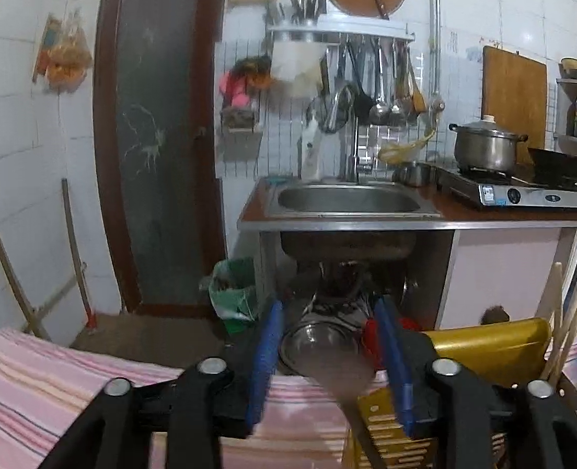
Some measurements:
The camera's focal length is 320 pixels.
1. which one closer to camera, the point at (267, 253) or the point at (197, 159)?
the point at (267, 253)
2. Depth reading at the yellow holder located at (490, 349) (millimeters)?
~144 millimetres
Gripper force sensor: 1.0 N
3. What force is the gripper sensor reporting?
1.0 N
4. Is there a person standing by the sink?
No, nobody is there.
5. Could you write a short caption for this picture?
A robot gripper faces a small kitchen with a metal sink, hanging utensils and a gas stove.
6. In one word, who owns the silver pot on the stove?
Unknown
